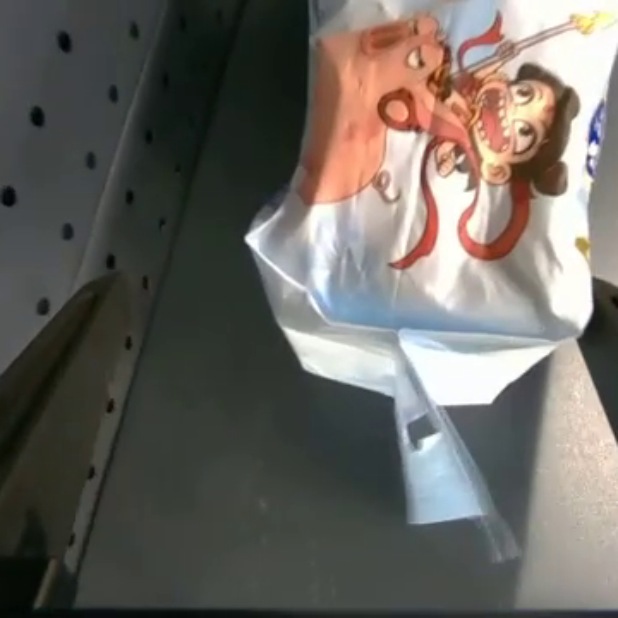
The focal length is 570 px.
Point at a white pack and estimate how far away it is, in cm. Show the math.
Pixel: (418, 242)
Opposite edges: (250, 244), (589, 282)
Size in pixels = √((589 − 250)² + (282 − 244)²) = 341 px
True size ≈ 6.4 cm
Distance from the camera = focal length × true size / size in pixels = 570 × 6.4 / 341 = 10.7 cm
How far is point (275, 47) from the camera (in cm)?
26.4
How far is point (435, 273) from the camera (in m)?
0.105
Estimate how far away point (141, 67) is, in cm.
20.9
